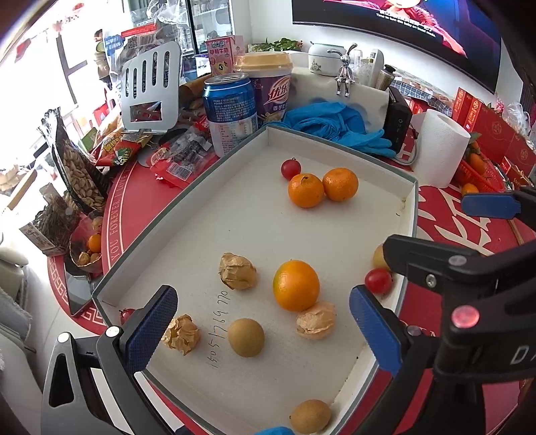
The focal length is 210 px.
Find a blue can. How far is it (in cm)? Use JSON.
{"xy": [231, 113], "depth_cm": 20.8}
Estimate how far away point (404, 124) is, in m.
0.221
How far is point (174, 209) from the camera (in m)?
0.184
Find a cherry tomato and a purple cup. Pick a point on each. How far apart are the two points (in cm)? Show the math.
Cherry tomato: pixel (291, 168), depth: about 22.1 cm
Purple cup: pixel (268, 90), depth: about 22.3 cm
Gap in the image plane: about 11.5 cm
Depth gap = 22.3 - 22.1 = 0.2 cm
Total distance = sqrt(gap in the image plane^2 + depth gap^2) = sqrt(11.5^2 + 0.2^2) = 11.5 cm
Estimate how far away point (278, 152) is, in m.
0.267
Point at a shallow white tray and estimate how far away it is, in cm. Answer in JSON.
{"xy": [187, 200], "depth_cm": 19.5}
